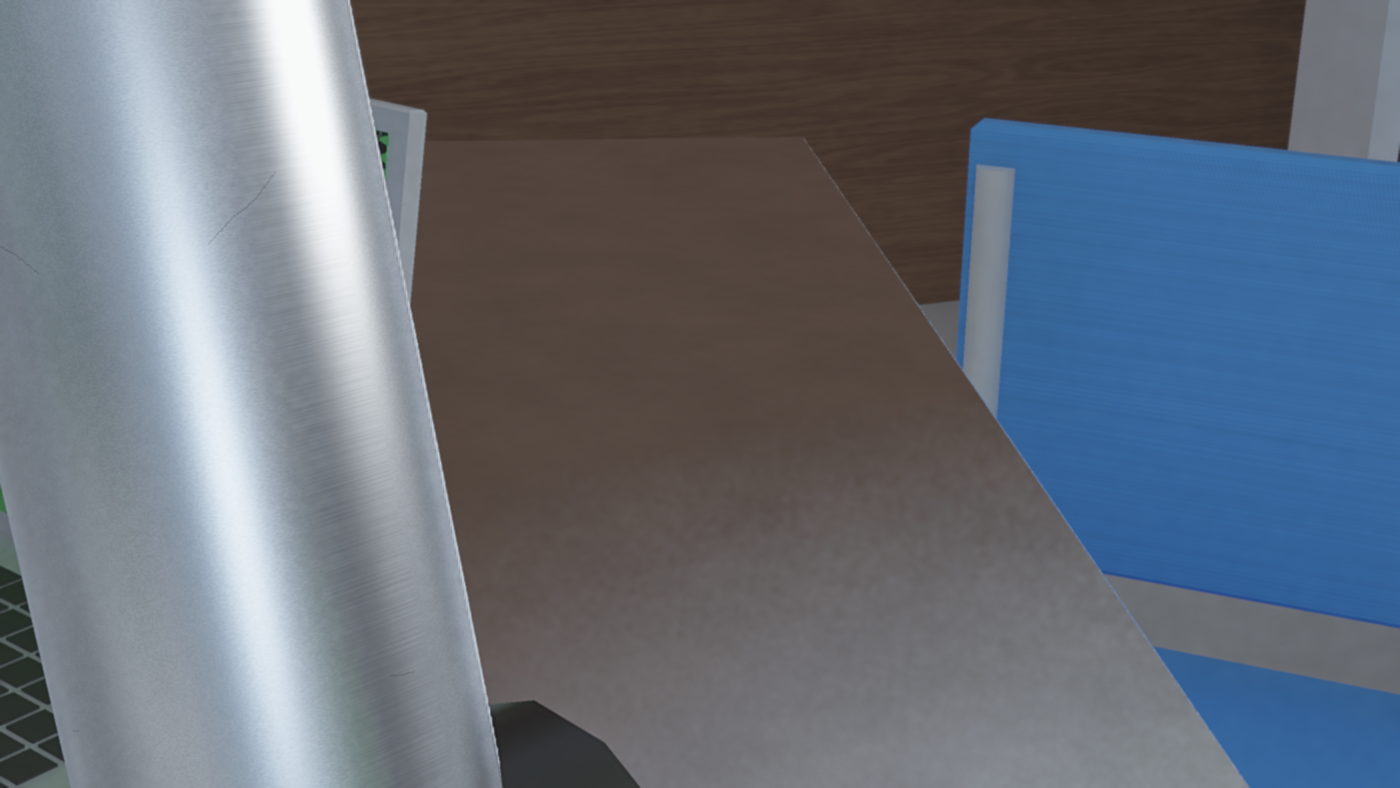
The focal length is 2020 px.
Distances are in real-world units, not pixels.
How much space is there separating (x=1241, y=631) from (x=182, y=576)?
2.373 m

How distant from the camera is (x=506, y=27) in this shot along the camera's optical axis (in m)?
3.276

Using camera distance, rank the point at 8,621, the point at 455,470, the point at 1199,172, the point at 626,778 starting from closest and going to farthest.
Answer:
the point at 626,778, the point at 8,621, the point at 455,470, the point at 1199,172

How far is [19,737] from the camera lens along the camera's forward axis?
70.1cm

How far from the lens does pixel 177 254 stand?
0.316m

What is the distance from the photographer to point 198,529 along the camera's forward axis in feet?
1.055

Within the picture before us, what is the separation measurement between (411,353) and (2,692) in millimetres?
444

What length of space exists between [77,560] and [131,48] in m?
0.083

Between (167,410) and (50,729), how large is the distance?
0.427 metres

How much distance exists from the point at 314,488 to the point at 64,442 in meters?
0.040

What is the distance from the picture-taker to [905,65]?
3.579 metres

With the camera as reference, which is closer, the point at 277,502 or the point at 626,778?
the point at 277,502

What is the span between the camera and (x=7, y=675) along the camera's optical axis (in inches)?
29.11

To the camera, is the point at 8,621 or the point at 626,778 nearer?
the point at 626,778

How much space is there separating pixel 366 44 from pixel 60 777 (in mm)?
2630

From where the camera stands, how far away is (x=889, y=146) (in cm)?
362.2

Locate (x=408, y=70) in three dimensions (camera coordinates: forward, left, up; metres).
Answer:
(3.238, 0.467, 0.518)

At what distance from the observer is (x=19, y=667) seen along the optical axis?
745mm

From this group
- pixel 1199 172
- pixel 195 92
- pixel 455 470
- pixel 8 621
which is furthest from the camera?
pixel 1199 172

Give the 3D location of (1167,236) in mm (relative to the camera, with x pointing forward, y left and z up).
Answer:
(1409, -326, 110)

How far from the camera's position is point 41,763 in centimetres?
68.3

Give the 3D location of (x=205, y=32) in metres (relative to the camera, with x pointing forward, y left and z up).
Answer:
(0.315, 0.077, 0.056)

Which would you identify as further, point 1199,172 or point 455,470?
point 1199,172
